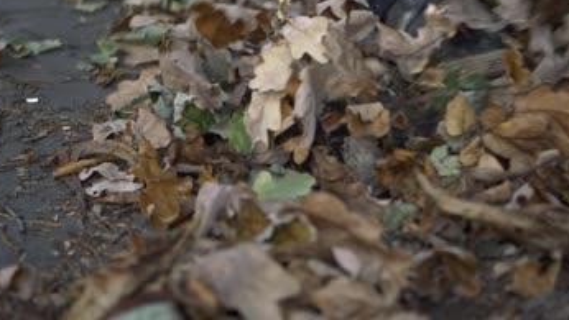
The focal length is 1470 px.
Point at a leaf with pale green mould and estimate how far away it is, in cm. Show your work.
Location: (282, 184)
Endpoints: (252, 184), (314, 184)
Apparent span = 314 - 252 = 62 px
Actual span ≈ 8.0 cm
Distance = focal length * actual span / apparent span = 1470 * 8.0 / 62 = 189.7 cm
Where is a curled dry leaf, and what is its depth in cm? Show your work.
Location: (306, 114)
Endpoints: (301, 163), (308, 68)
Apparent span = sqrt((308 - 301)^2 + (163 - 68)^2) = 95 px
Actual span ≈ 12.6 cm
Distance = focal length * actual span / apparent span = 1470 * 12.6 / 95 = 195.0 cm
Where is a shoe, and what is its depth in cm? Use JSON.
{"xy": [459, 10], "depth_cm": 199.5}
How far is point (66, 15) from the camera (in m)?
2.877
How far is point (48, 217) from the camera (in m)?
1.937
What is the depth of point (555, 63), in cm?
191.7
